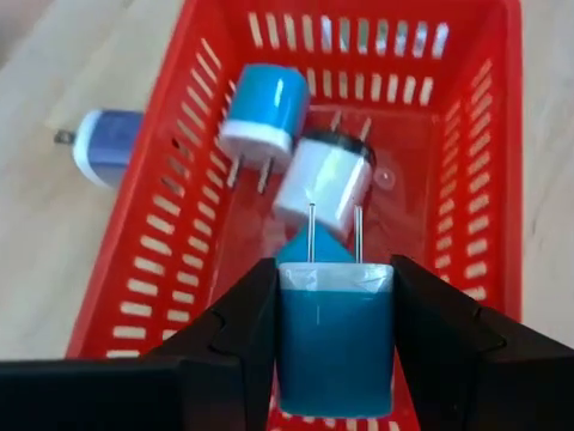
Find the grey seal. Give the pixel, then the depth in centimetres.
not in this picture

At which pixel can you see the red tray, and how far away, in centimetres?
(493, 156), 11cm

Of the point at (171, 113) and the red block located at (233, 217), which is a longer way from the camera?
red block not visible

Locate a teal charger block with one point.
(334, 329)

